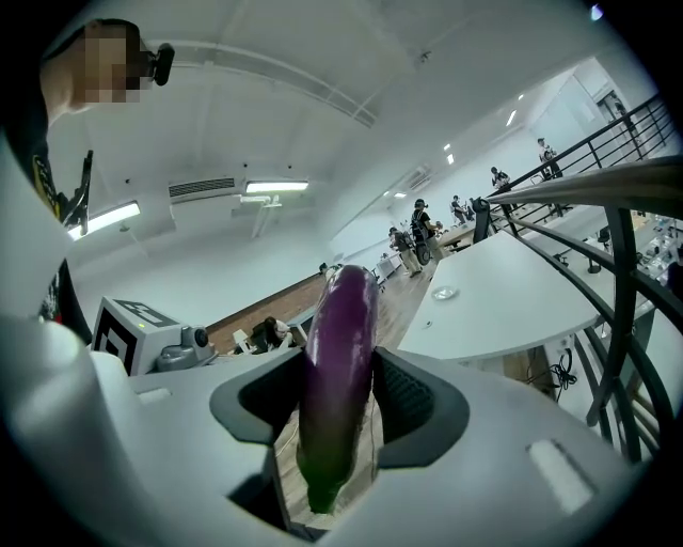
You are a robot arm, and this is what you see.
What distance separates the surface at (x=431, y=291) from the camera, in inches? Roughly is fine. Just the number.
34
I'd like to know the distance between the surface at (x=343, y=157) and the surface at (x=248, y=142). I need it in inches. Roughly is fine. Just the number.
85
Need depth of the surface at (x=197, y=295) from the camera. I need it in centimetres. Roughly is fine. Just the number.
236
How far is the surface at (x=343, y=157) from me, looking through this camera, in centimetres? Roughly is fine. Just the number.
328
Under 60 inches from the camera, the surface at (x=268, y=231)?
no
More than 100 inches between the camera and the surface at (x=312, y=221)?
yes
